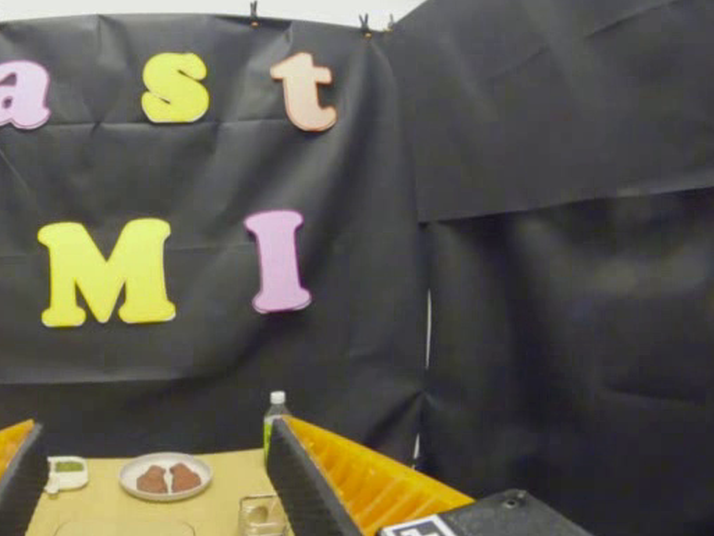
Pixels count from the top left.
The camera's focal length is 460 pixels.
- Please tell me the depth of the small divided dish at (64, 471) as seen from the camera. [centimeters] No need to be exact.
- about 73 centimeters
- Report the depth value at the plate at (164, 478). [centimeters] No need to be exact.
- about 80 centimeters
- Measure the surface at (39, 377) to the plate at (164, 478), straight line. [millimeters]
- about 450 millimeters
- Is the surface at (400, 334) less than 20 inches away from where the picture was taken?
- no
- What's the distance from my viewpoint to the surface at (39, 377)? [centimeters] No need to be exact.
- about 88 centimeters
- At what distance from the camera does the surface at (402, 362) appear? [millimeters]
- about 1378 millimeters
